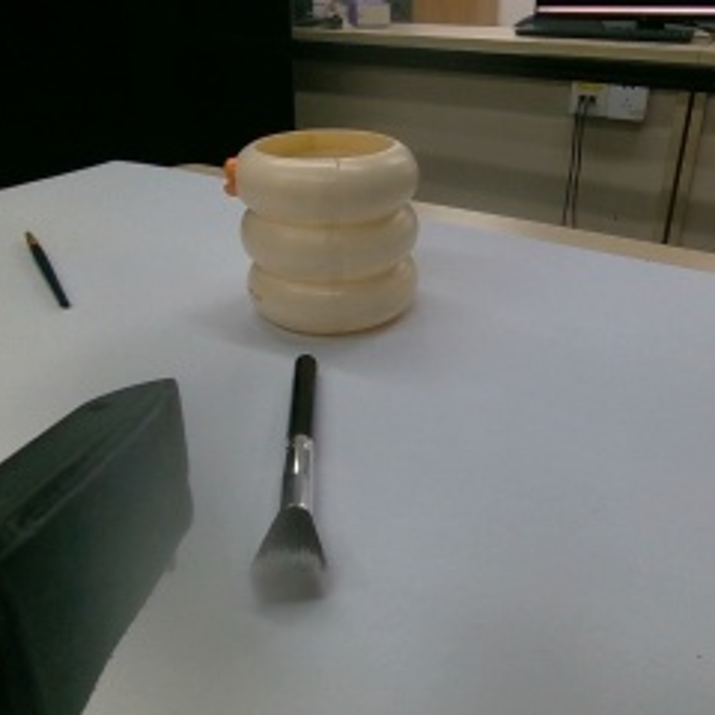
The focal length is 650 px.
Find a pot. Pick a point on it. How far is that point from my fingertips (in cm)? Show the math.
Where the fingertips would meet: at (496, 393), depth ≈ 11.2 cm
Pot: at (329, 230), depth ≈ 33.9 cm
Forward = object depth - fingertip depth = 33.9 - 11.2 = 22.7 cm
Right of the fingertips ≈ -7.0 cm
Down from the fingertips ≈ -7.2 cm
Total distance = √(forward² + right² + down²) = √(22.7² + (-7.0)² + (-7.2)²) = 24.8 cm
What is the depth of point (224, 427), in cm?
29.5
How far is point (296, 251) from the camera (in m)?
0.344
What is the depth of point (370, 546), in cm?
23.3
